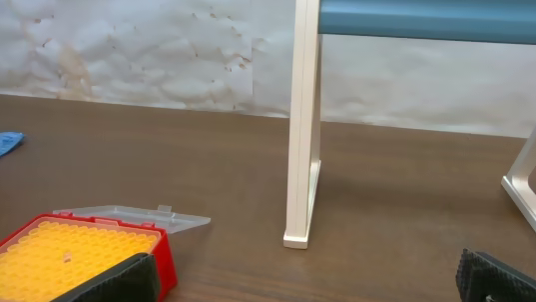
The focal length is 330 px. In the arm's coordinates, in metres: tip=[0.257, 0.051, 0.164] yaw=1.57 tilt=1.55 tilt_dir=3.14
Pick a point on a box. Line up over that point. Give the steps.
Box: at (77, 254)
Going straight down, the gripper lands: below the picture
Error right in the picture ≈ -0.185 m
Error up in the picture ≈ 0.114 m
Picture right, in the arm's axes = (cos(yaw), sin(yaw)) = (cos(1.57), sin(1.57)) = (0.001, 1.000)
Picture up, in the arm's axes = (-sin(yaw), cos(yaw)) = (-1.000, 0.001)
Move = error right × picture right + error up × picture up = -0.185 × (0.001, 1.000) + 0.114 × (-1.000, 0.001) = (-0.114, -0.185) m
Goal = tip + move = (0.257, 0.051) + (-0.114, -0.185) = (0.143, -0.134) m
Distance to move = √((-0.114)² + (-0.185)²) = 0.217 m
Already lined up (within 0.02 m)? 0.217 ≥ 0.02, so no
